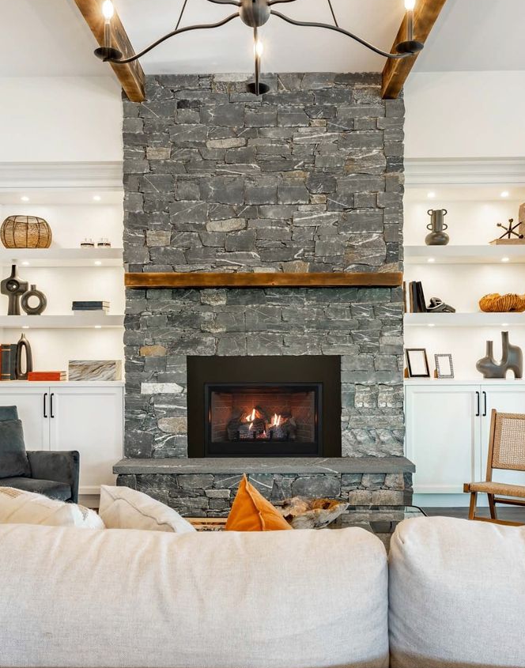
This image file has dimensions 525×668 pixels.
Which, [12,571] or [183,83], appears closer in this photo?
[12,571]

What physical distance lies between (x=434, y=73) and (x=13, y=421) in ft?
11.8

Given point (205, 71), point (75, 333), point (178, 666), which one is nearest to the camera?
point (178, 666)

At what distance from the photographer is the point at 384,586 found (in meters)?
0.80

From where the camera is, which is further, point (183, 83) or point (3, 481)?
point (183, 83)

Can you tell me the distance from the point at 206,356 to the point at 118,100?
6.18ft

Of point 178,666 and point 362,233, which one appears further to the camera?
point 362,233

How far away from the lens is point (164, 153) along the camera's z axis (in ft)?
11.9

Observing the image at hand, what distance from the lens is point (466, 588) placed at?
75cm

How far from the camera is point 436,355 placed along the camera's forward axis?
407 centimetres

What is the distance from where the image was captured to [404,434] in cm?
368

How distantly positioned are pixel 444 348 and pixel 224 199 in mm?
2046

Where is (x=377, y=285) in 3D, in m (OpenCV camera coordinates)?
(0.77, -0.32, 3.54)

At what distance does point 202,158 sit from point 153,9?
0.95 m

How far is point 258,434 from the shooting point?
3762 mm

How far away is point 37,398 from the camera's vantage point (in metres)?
3.78

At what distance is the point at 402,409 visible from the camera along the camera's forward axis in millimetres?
3637

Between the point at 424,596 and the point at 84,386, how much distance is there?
335cm

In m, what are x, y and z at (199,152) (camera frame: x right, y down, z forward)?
(-0.43, -1.23, 3.63)

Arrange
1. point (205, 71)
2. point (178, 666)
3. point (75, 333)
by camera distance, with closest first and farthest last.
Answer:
1. point (178, 666)
2. point (205, 71)
3. point (75, 333)

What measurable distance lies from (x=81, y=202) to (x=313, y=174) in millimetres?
1854

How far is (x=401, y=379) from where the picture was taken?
3650mm

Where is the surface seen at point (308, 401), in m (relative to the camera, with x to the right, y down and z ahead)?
(0.33, 0.47, 3.75)
